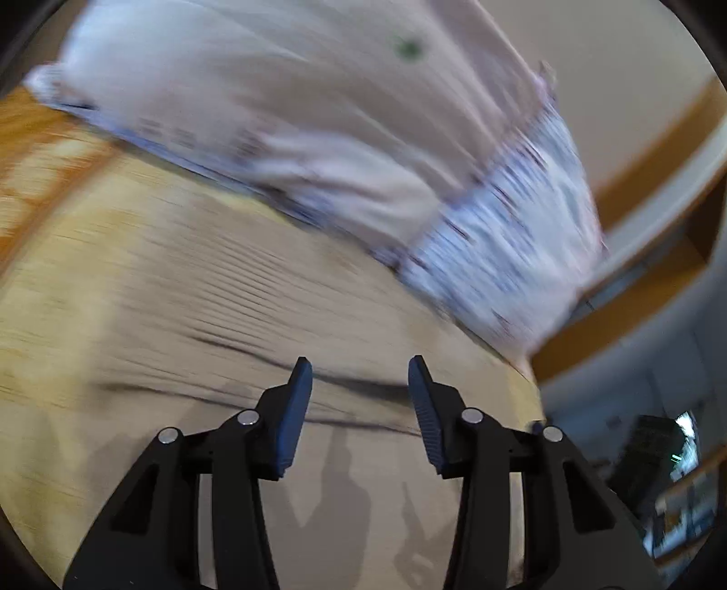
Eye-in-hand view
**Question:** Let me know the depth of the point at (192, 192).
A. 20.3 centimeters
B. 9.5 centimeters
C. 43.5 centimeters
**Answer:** A

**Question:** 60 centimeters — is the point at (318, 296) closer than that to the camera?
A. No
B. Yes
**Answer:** B

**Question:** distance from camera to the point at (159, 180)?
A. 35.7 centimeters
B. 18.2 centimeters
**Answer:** B

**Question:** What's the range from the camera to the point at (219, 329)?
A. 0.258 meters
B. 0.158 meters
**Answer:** B

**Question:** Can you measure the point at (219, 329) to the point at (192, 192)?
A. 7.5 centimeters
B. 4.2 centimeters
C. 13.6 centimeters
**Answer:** C

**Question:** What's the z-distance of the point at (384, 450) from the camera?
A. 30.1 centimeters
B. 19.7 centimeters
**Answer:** B

